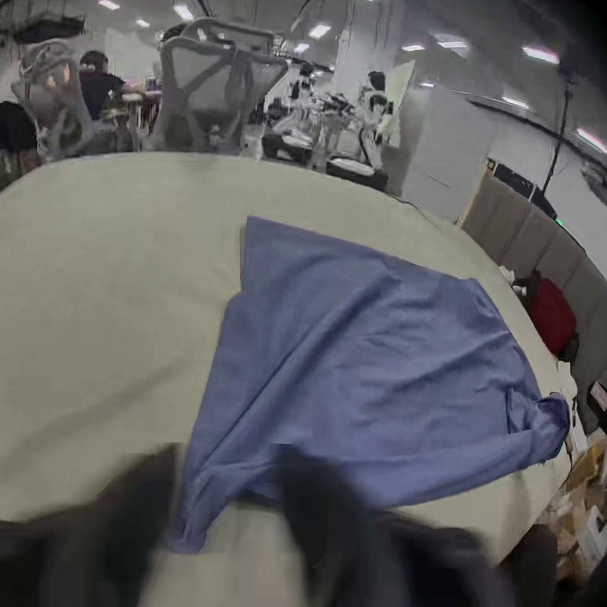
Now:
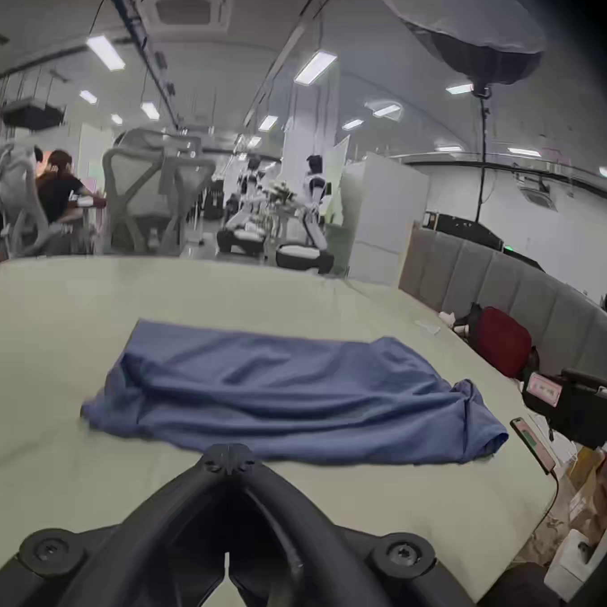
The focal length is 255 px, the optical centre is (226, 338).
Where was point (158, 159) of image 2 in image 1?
[227, 52]
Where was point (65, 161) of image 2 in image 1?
[101, 61]
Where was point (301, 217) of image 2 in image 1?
[357, 131]
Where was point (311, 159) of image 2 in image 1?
[373, 75]
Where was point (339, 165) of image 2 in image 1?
[401, 87]
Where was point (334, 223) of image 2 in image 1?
[390, 144]
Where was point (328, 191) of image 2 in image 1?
[389, 111]
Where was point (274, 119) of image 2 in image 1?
[327, 28]
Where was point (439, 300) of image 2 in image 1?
[500, 252]
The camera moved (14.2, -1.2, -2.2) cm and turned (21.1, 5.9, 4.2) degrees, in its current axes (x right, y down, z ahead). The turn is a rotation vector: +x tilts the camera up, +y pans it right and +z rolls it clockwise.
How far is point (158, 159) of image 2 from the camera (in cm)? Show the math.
Same point in image 1: (227, 52)
Lens distortion: too large to triangulate
Depth by eye ≈ 82.9 cm
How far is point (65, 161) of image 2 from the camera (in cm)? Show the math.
Same point in image 1: (101, 61)
Lens distortion: too large to triangulate
Depth by eye ≈ 122.2 cm
